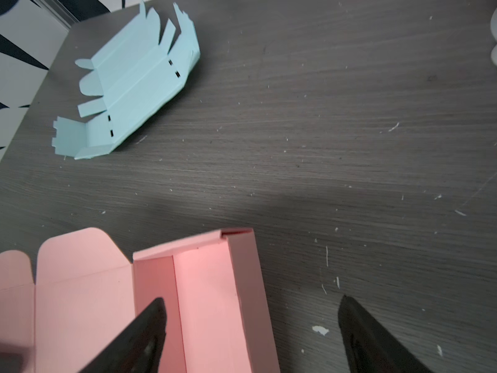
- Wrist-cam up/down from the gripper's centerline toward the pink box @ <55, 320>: Down
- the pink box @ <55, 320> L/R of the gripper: Left
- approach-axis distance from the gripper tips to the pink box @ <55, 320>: 64 millimeters
